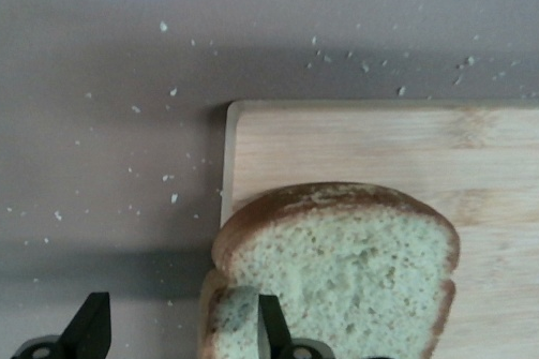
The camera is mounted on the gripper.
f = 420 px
up-down alignment to the wooden cutting board seen at (468, 152), tool frame: Up by 0.063 m.
fingertip-to-wooden cutting board seen at (468, 152) lateral offset: Right by 0.117 m.
the wooden cutting board seen at (468, 152) distance along gripper axis: 0.014 m.
